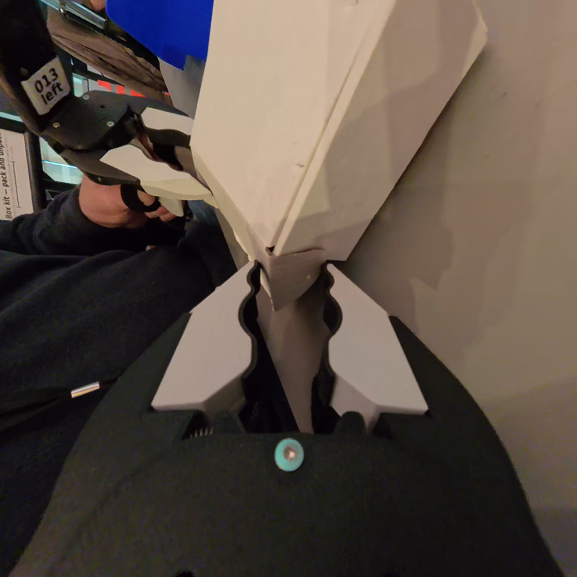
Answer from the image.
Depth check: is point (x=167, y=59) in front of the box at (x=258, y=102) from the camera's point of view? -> no
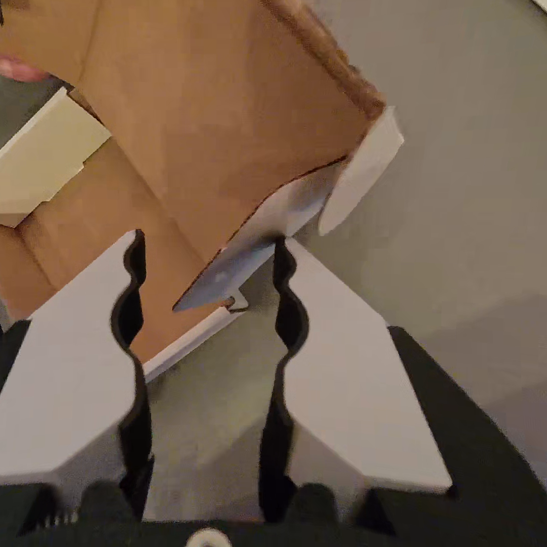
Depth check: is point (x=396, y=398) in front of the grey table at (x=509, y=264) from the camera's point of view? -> yes
